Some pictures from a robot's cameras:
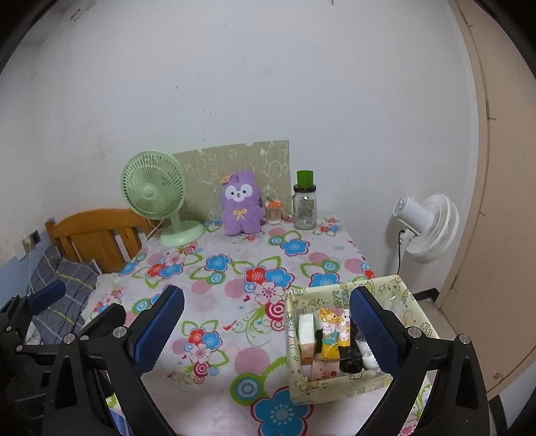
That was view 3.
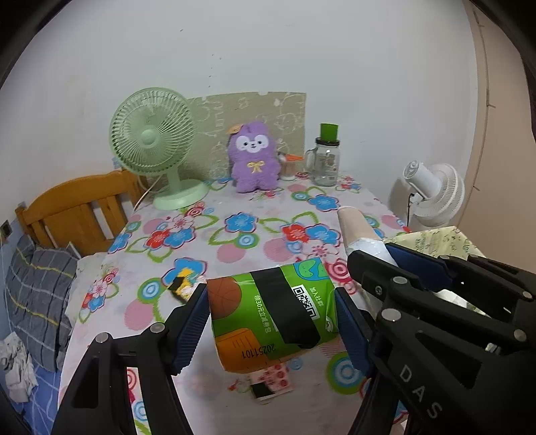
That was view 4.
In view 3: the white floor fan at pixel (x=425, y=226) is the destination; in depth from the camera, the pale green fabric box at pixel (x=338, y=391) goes farther
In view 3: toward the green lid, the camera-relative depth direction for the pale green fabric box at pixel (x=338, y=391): farther
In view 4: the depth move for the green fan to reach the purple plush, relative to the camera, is farther
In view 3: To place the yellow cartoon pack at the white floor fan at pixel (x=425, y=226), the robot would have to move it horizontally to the right in the image.
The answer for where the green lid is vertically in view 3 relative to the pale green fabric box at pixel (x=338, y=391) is up.
